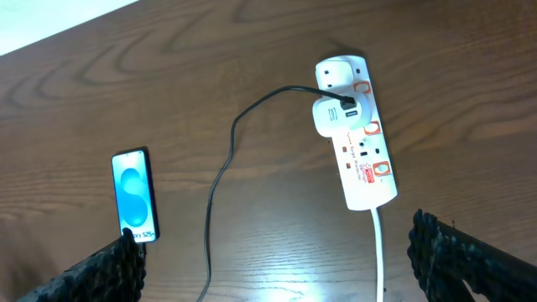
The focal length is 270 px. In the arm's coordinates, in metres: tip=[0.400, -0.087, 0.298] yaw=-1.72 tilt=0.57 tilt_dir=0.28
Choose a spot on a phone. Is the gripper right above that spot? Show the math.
Phone: pixel (131, 167)
Where the gripper would land: (322, 191)
Error right in the image ≈ -0.327 m
Error up in the image ≈ 0.034 m
Image right, in the arm's axes = (cos(yaw), sin(yaw)) = (cos(-1.72), sin(-1.72)) = (-0.149, -0.989)
Image up, in the arm's axes = (-sin(yaw), cos(yaw)) = (0.989, -0.149)
Move = error right × image right + error up × image up = -0.327 × (-0.149, -0.989) + 0.034 × (0.989, -0.149) = (0.082, 0.318) m
Goal = tip + move = (0.400, -0.087) + (0.082, 0.318) = (0.482, 0.231) m
Distance to move = √(0.082² + 0.318²) = 0.328 m
Lined up (within 0.02 m)? 0.328 ≥ 0.02, so no
